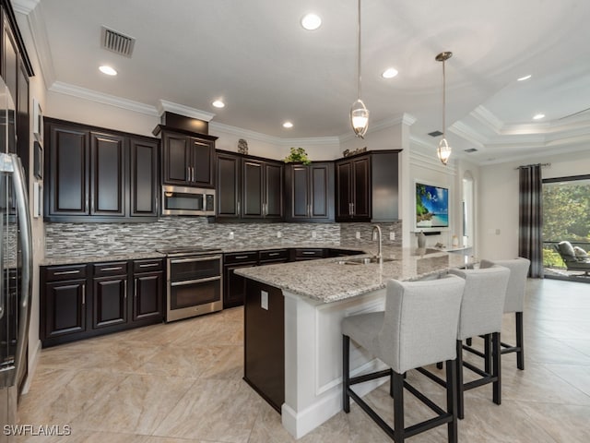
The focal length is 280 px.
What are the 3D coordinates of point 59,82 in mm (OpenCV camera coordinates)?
(-2832, -1668, 3324)

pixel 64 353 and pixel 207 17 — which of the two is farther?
pixel 64 353

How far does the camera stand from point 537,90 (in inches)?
156

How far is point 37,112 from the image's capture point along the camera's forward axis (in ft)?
8.76

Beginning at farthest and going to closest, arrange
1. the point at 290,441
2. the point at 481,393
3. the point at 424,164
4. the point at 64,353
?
the point at 424,164
the point at 64,353
the point at 481,393
the point at 290,441

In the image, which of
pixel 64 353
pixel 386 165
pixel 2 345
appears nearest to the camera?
pixel 2 345

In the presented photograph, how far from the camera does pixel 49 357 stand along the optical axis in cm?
268

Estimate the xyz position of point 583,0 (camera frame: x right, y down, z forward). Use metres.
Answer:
(2.23, -1.71, 2.14)

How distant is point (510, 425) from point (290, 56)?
3.47 m

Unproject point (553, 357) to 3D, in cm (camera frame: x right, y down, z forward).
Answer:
(250, 132, 268)

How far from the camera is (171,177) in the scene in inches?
150

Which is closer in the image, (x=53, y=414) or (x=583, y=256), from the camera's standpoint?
(x=53, y=414)

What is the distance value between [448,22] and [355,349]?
9.18 feet

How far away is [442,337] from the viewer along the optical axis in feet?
5.05

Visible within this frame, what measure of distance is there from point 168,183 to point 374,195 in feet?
10.2

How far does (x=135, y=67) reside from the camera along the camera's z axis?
303 centimetres

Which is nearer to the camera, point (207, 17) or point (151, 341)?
point (207, 17)

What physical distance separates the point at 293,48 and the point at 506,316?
4370mm

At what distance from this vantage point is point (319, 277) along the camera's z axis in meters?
1.89

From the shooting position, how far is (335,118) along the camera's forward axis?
14.8 feet

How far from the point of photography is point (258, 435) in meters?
1.70

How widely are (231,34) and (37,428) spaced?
3276 mm

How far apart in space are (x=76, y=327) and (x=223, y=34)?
3.35 meters
